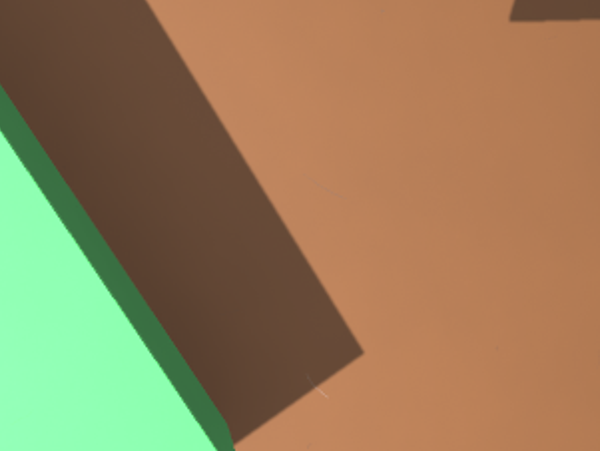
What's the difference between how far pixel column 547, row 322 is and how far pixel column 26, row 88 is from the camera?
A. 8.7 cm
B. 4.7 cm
B
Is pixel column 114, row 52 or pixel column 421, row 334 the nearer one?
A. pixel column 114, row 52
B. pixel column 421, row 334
A
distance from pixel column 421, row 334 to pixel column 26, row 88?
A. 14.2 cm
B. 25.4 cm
A
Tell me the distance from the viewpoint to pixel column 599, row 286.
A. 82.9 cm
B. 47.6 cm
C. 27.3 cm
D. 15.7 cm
C
